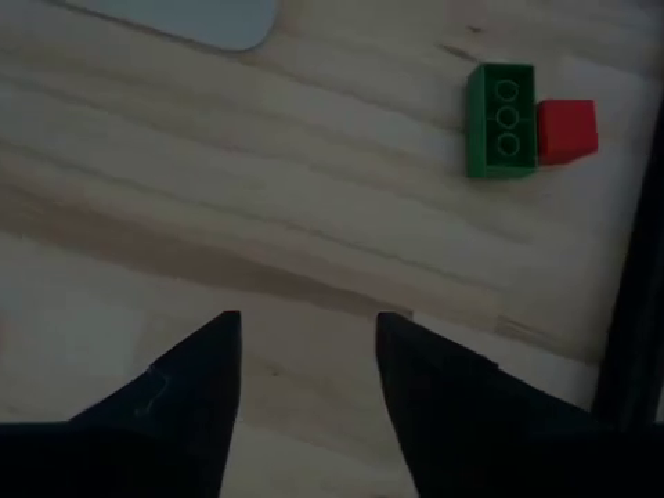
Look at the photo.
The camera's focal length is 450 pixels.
- If you push the red block @ (567, 119) sideways from its right side, as seen from the camera, does it move away from the gripper or toward the gripper?
= toward the gripper
- When the gripper slides sideways to push the red block @ (567, 119), which side of the gripper leads, left or right, from the camera's view?
= right
